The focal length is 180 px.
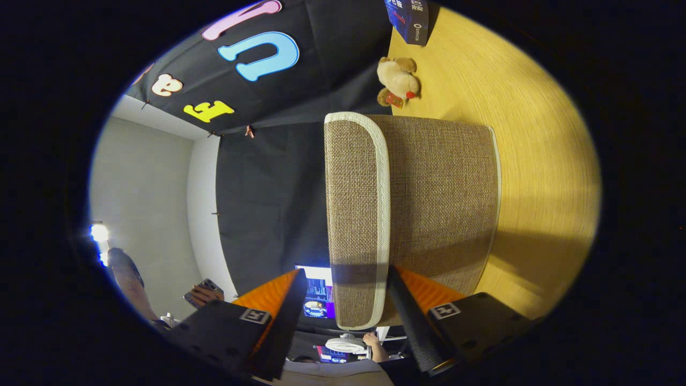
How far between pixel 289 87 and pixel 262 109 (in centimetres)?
30.7

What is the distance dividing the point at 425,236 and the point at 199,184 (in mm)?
1931

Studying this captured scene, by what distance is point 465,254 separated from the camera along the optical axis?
12.9cm

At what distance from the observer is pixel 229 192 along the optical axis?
1.166 meters

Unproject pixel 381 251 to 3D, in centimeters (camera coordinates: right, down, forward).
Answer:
(2.4, 4.4, 12.2)

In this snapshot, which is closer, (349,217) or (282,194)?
(349,217)

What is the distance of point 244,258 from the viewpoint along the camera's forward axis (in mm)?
1148

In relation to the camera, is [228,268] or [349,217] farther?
[228,268]

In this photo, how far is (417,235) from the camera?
0.132m

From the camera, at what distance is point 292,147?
3.464ft

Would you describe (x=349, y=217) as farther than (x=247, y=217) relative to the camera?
No

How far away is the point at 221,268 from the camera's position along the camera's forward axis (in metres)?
1.224

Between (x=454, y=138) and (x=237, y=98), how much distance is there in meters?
1.132

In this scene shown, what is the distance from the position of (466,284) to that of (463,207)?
0.334ft

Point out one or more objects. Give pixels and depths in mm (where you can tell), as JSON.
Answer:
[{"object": "phone", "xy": [209, 284]}, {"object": "brown woven storage box", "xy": [439, 203], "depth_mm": 127}, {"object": "lit monitor", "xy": [319, 295]}, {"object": "tan plush toy", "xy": [399, 80], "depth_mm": 265}, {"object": "wooden table", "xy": [541, 177]}, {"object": "dark blue carton", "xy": [410, 19]}]

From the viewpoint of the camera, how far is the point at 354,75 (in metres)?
0.650

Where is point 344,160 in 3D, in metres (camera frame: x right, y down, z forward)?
(-0.002, -0.030, 0.116)

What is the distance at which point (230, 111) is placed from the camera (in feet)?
2.779
